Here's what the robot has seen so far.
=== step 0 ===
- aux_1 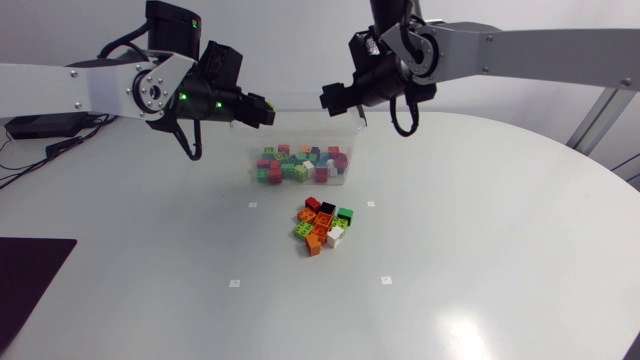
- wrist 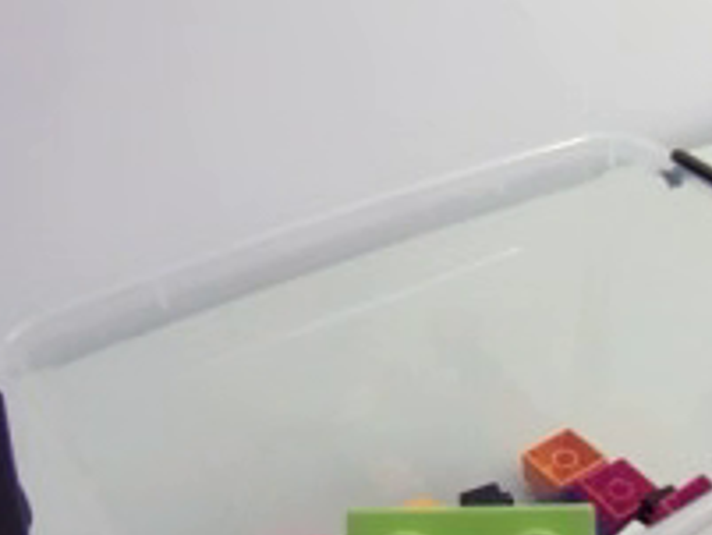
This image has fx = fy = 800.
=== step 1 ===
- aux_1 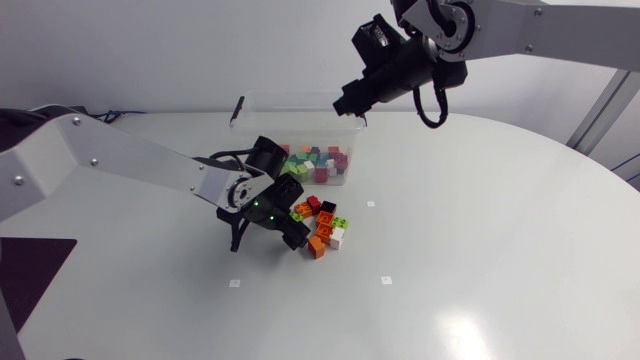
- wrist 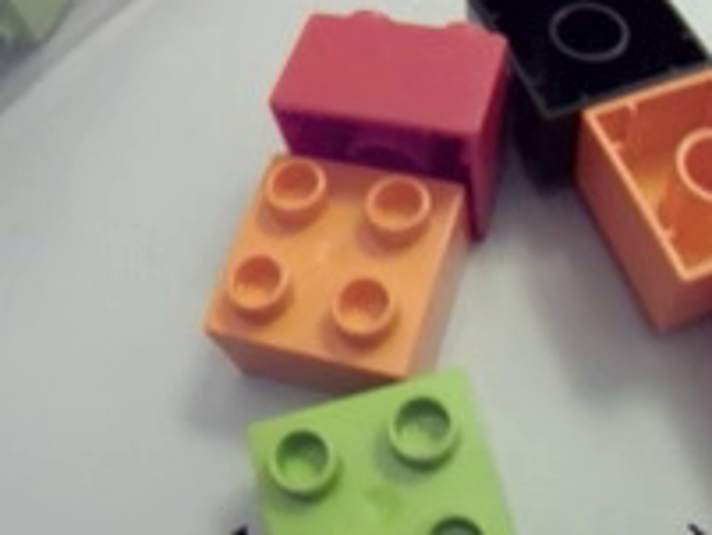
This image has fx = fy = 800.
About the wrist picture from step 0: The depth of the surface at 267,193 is 57 centimeters.
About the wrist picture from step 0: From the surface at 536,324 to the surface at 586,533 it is 27 centimeters.
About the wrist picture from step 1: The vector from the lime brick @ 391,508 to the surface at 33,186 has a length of 11 centimeters.
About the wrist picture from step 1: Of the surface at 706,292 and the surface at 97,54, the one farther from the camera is the surface at 97,54.
